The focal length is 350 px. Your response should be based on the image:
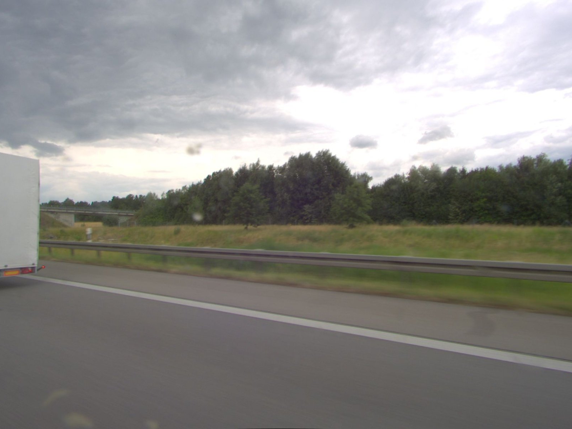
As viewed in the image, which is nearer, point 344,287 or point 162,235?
point 344,287

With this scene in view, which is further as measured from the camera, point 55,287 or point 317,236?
point 317,236

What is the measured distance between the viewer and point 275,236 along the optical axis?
41557 millimetres

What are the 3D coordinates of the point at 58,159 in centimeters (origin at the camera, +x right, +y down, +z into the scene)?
(-519, -122, 795)

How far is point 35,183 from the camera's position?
24.6ft

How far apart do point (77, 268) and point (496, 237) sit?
129ft

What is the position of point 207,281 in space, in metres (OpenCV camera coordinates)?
(-2.02, 1.67, 8.99)

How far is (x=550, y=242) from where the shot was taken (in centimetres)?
3387

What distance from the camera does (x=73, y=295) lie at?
7146mm

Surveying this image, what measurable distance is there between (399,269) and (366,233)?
33750 millimetres

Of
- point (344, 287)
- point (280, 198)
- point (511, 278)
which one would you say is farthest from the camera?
point (280, 198)

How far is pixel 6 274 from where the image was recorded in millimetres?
7083

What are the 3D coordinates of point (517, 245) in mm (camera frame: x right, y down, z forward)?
(22962, 2970, 35200)

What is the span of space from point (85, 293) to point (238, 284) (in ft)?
11.1

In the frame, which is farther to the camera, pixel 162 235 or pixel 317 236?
pixel 162 235

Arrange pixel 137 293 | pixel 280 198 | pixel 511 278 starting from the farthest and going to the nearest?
pixel 280 198, pixel 137 293, pixel 511 278

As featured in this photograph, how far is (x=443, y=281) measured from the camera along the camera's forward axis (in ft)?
33.9

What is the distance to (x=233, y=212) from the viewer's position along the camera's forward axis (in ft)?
156

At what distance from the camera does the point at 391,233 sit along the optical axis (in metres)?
41.6

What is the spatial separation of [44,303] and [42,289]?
1689 mm

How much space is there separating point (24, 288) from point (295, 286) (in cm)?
619

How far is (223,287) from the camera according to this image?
8.12 metres

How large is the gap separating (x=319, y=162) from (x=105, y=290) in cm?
6708
